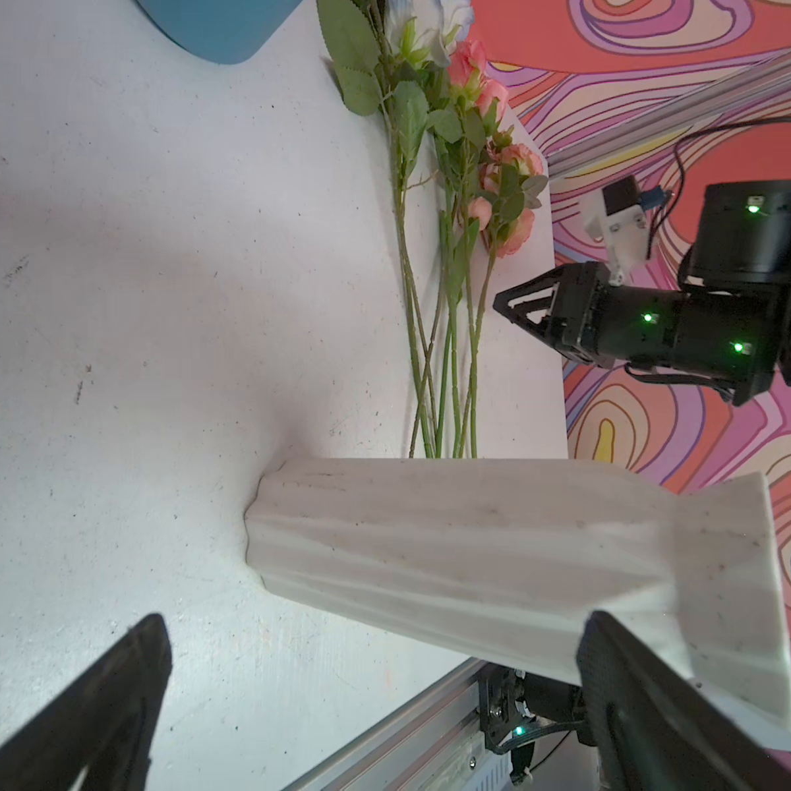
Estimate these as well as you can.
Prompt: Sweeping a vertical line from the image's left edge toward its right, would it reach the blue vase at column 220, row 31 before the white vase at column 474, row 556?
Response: Yes

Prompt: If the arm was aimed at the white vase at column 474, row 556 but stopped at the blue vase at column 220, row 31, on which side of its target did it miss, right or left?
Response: Left

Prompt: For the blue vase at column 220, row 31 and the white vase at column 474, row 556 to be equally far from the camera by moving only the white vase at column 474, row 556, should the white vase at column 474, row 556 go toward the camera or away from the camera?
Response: Away from the camera

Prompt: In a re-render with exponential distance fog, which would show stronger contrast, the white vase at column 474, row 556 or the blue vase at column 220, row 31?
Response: The white vase

